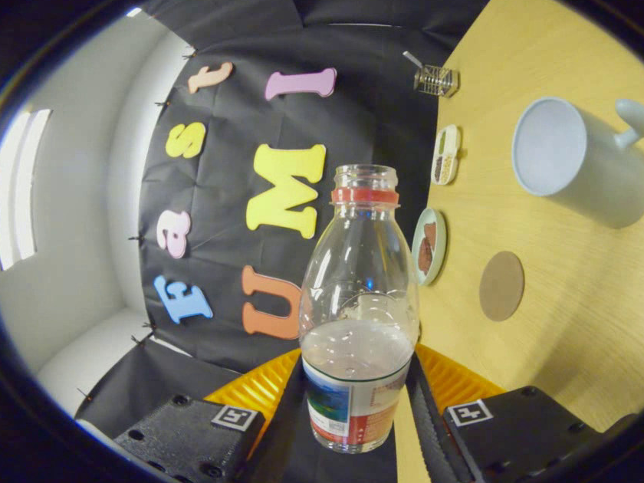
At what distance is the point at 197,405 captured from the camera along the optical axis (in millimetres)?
65

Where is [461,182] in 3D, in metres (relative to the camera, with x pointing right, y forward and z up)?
(0.299, 0.471, 0.150)

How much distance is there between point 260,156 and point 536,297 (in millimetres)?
958

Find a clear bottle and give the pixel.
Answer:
[360,286]

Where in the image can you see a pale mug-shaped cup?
[571,159]

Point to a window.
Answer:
(19,190)

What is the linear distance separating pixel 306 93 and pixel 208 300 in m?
1.10

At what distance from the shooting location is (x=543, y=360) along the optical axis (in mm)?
155

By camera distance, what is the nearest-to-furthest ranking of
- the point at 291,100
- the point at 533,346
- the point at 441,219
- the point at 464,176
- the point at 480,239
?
the point at 533,346 < the point at 480,239 < the point at 464,176 < the point at 441,219 < the point at 291,100

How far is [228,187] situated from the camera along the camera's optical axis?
37.74 inches

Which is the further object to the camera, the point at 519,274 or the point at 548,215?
the point at 519,274

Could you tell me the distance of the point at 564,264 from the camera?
0.530 feet

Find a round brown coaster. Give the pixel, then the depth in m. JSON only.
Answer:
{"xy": [501, 286], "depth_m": 0.280}

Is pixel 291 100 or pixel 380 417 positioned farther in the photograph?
pixel 291 100

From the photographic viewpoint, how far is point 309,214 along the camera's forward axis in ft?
2.84

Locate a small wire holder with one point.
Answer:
(435, 80)

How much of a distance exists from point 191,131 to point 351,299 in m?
1.27

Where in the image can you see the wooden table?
(590,332)

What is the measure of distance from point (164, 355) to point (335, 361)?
1.46m

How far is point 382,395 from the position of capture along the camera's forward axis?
0.10m

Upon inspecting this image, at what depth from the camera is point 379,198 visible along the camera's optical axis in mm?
100

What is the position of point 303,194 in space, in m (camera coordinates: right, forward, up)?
(-0.068, 0.864, 0.189)

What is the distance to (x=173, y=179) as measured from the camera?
1.05 meters
